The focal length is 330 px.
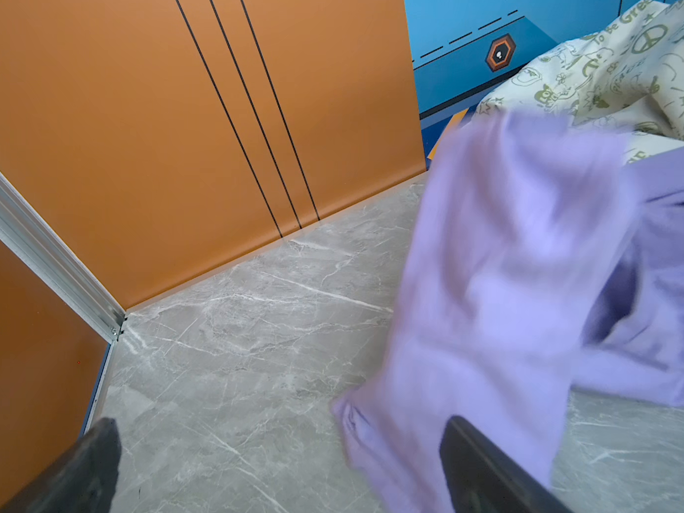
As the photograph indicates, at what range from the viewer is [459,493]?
0.315ft

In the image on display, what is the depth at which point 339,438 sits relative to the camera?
30.7 centimetres

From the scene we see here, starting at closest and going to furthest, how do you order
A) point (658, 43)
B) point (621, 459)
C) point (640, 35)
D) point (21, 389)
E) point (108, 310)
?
point (621, 459) < point (21, 389) < point (658, 43) < point (640, 35) < point (108, 310)

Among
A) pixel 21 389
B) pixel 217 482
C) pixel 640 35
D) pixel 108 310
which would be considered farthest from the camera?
pixel 108 310

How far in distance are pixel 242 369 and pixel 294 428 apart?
99 mm

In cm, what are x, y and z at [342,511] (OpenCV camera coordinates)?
(-0.3, 18.6, 26.8)

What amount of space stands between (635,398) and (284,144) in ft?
1.476

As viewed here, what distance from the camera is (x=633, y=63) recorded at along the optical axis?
44.1cm

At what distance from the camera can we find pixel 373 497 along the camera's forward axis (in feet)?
0.890

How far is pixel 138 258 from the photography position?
518mm

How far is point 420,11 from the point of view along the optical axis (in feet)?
1.547

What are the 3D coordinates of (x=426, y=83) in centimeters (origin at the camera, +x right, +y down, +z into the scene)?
(12.2, -24.7, 53.0)

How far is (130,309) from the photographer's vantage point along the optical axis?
1.796ft

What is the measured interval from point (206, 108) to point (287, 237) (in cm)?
22.1

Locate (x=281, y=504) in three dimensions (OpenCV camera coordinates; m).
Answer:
(-0.053, 0.194, 0.279)

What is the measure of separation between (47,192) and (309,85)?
41.1 cm

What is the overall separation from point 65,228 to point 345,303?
1.455 feet

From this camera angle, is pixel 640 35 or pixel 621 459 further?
pixel 640 35

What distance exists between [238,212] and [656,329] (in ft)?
1.584

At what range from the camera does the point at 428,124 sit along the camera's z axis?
0.568 meters

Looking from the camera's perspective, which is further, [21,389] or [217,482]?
[21,389]

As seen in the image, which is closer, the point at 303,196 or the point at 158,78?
the point at 158,78

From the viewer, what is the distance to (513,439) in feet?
0.739
